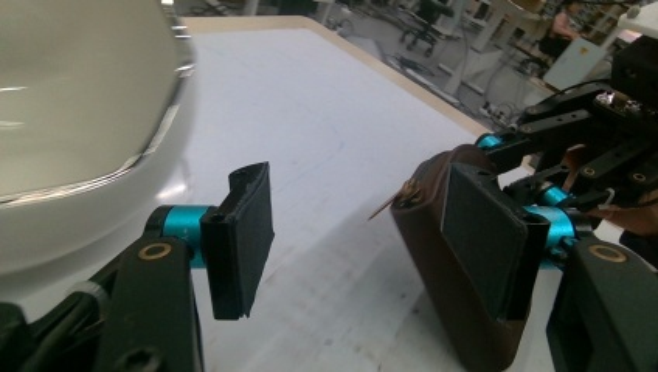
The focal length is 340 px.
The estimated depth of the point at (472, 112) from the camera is 240.2 centimeters.
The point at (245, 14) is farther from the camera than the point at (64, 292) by 183.1 centimeters.
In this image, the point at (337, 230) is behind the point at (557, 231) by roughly 14.1 centimeters.
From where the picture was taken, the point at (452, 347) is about 18.3 centimeters away.
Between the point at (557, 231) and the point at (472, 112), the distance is 258.1 centimeters.
